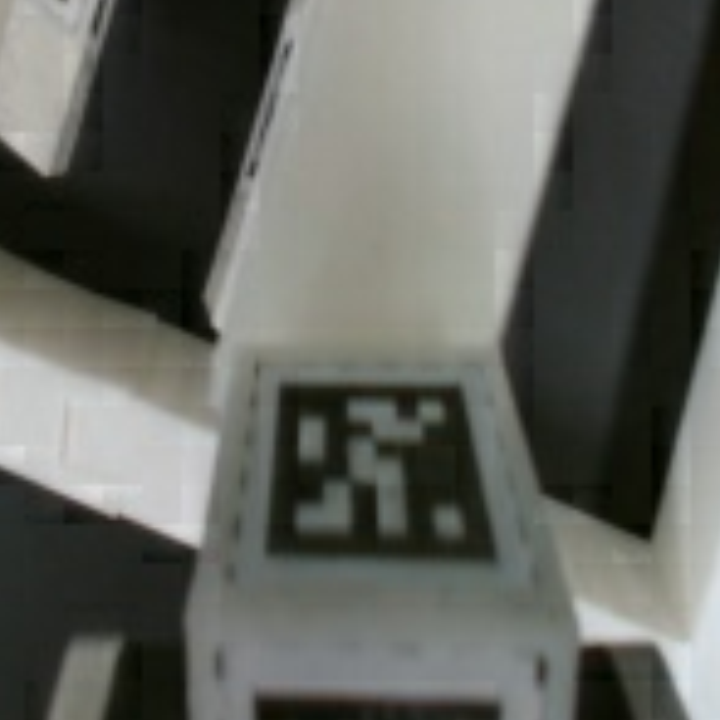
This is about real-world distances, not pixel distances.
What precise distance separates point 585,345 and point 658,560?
0.042 metres

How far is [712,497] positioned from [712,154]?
51mm

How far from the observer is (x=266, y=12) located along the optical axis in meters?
0.201

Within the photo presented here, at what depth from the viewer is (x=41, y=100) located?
0.168 meters

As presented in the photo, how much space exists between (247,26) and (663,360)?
5.00 inches

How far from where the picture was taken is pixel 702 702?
214 millimetres

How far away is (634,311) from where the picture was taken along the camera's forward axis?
22.1cm

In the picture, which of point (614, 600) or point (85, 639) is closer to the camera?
point (614, 600)

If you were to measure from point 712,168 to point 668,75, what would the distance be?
0.064 feet

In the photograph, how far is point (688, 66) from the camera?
0.206 meters

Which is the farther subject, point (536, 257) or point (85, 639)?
point (85, 639)

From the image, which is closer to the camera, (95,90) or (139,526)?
(95,90)

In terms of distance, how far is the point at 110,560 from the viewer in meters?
0.238

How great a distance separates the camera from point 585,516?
234 millimetres

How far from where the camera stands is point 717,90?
20.8cm

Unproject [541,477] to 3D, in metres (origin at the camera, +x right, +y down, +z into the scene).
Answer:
(0.053, 0.019, 0.233)

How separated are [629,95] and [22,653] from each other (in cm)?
20.5

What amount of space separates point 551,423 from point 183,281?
10.8cm

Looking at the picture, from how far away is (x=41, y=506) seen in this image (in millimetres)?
234

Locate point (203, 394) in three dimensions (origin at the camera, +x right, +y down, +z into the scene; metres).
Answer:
(-0.042, 0.005, 0.207)

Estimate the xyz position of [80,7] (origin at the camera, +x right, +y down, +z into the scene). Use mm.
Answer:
(-62, -44, 167)
